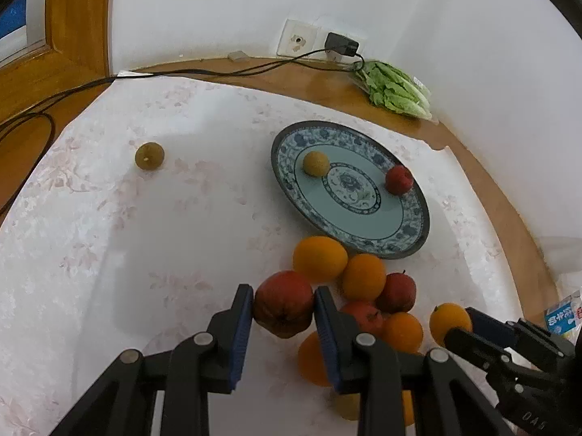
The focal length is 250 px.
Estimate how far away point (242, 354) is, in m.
0.082
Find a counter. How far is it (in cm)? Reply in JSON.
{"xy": [324, 86], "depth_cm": 40.0}
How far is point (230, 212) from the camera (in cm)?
18.5
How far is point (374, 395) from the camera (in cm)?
5.2
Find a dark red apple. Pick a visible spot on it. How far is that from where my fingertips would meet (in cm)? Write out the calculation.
Where the fingertips would meet: at (280, 293), depth ≈ 13.1 cm
Dark red apple: at (284, 303), depth ≈ 10.5 cm
Forward = object depth - fingertip depth = 10.5 - 13.1 = -2.6 cm
Right of the fingertips ≈ 0.2 cm
Down from the fingertips ≈ -0.2 cm
Straight-line distance = sqrt(forward^2 + right^2 + down^2) = sqrt((-2.6)^2 + 0.2^2 + (-0.2)^2) = 2.6 cm
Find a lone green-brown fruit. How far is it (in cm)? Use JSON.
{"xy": [149, 156], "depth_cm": 17.1}
